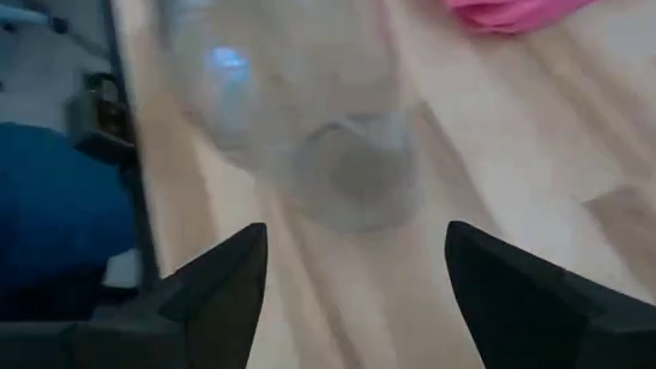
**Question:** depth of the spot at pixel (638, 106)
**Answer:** Estimated at 231 millimetres.

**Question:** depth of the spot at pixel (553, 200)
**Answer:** Estimated at 228 millimetres.

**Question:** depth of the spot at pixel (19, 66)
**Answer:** Estimated at 1838 millimetres.

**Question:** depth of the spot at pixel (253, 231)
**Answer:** Estimated at 97 millimetres.

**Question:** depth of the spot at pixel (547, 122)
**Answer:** Estimated at 244 millimetres.

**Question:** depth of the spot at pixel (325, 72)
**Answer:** Estimated at 303 millimetres.

